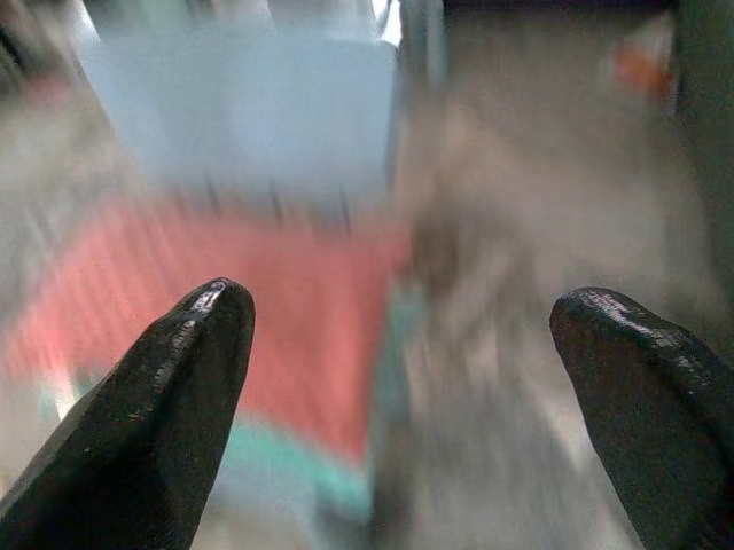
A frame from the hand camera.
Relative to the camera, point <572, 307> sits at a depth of 9.6 cm.
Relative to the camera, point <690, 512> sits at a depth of 6.4 cm.
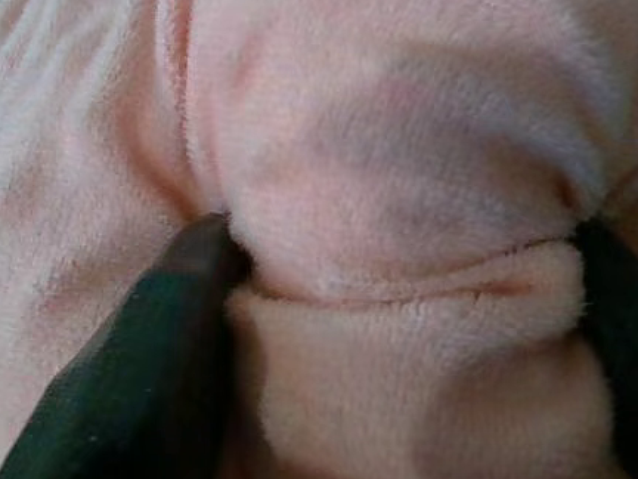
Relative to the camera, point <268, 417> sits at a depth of 7.5 cm.
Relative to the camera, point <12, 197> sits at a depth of 10.4 cm.
